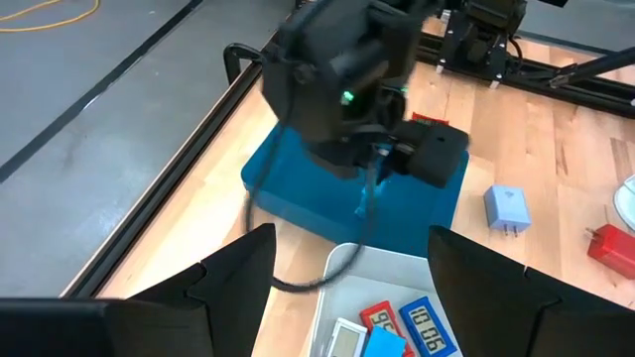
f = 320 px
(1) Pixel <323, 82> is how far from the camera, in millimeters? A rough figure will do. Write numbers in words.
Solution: One hundred ninety-one millimetres
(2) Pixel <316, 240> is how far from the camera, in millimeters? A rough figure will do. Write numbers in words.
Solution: Four hundred twenty-two millimetres
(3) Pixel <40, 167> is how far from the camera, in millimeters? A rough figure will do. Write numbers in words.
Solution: One thousand four hundred fifty millimetres
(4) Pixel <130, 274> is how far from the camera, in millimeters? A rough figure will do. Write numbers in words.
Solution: Three hundred eighty-two millimetres
